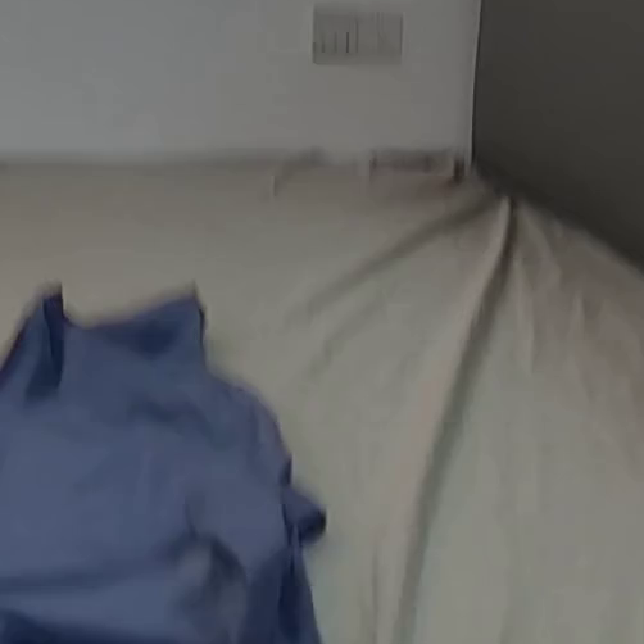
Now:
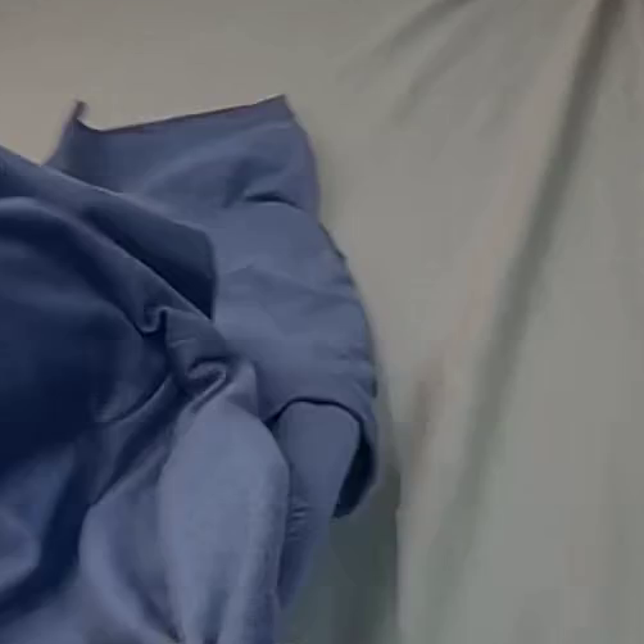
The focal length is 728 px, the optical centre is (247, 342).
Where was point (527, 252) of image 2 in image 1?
[426, 485]
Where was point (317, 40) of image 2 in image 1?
[244, 295]
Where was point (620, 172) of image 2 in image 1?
[503, 425]
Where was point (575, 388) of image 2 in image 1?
[468, 591]
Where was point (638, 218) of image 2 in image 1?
[517, 462]
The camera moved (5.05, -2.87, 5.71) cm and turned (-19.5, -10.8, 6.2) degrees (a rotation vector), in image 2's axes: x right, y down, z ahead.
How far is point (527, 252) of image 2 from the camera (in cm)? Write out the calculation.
In image 1: (426, 485)
Lens distortion: too large to triangulate
Depth: about 36.7 cm
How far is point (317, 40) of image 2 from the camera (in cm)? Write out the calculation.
In image 1: (244, 295)
Lens distortion: too large to triangulate
Depth: about 61.0 cm
